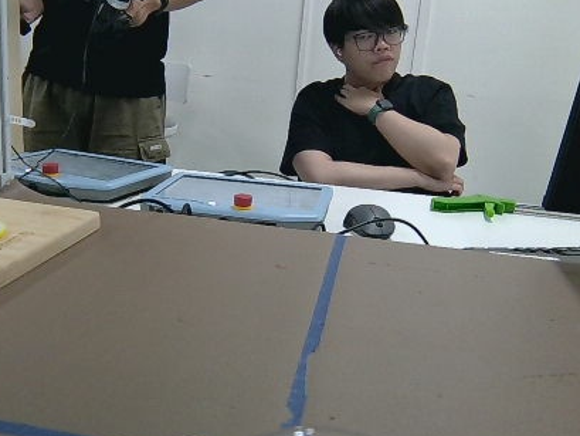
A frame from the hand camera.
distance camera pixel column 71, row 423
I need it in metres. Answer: 0.327 metres
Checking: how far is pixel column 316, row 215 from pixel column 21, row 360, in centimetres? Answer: 67.9 centimetres
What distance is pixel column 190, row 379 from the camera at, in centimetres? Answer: 37.9 centimetres
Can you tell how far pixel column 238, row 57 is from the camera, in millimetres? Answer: 2540 millimetres
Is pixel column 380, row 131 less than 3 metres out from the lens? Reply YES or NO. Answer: YES
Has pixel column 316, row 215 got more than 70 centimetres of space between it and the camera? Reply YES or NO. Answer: YES
